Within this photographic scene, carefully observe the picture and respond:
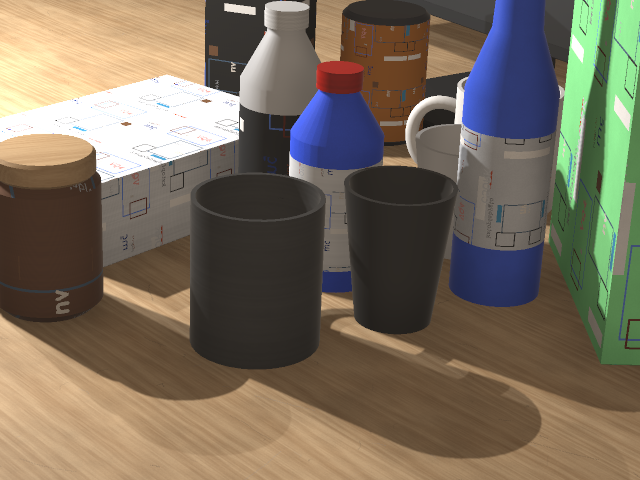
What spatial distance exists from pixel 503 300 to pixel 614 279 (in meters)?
0.106

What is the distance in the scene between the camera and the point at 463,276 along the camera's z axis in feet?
3.072

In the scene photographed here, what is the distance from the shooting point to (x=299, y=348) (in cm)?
84.8

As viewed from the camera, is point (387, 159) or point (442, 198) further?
point (387, 159)

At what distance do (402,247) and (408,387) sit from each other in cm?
8.7

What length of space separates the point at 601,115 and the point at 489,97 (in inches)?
2.72

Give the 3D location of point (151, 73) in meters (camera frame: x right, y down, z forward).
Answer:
(-0.163, -0.161, 1.388)

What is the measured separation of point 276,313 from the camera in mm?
829

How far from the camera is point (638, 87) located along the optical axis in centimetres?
79.6

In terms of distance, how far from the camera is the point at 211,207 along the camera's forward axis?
868 mm

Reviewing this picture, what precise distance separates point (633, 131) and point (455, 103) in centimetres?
28.9

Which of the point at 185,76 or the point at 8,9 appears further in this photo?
the point at 8,9

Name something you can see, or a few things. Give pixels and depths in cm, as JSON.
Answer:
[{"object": "can", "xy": [388, 59], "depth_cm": 118.4}, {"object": "cup", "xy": [397, 244], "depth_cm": 85.9}]

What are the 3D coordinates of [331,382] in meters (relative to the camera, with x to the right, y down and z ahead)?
(0.007, 0.082, 0.830)

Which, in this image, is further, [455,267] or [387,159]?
[387,159]

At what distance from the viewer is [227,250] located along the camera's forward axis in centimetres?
81.5

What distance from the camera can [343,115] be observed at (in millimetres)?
908

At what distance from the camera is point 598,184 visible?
2.893 feet
